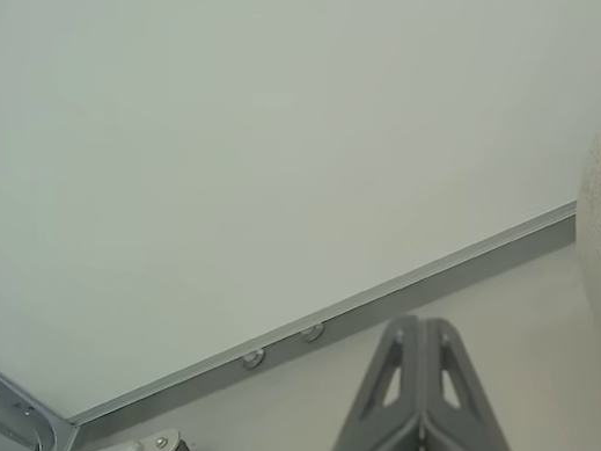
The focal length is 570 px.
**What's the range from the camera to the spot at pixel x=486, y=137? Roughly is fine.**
It's 63 cm away.

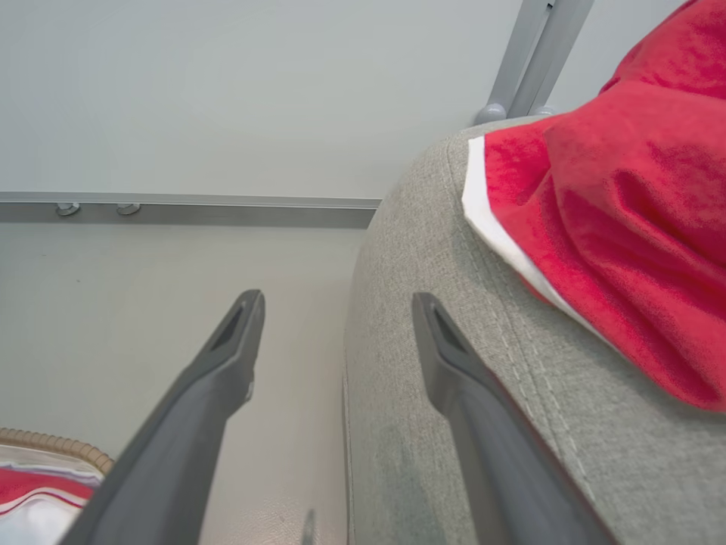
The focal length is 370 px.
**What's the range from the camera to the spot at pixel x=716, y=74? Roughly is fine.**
It's 12 cm away.

